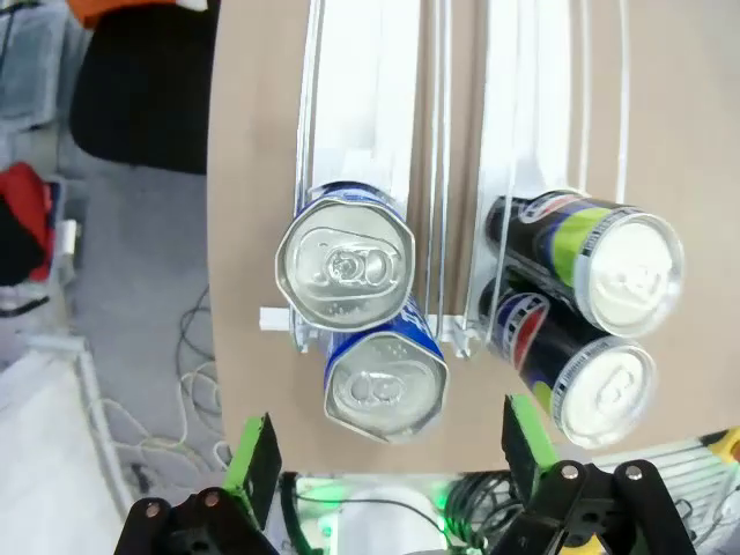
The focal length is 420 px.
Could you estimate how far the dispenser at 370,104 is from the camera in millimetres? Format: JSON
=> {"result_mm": 260}
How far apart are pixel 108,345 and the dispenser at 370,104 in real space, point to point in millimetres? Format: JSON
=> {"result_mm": 1380}
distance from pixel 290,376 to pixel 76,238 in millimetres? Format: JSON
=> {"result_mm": 1254}
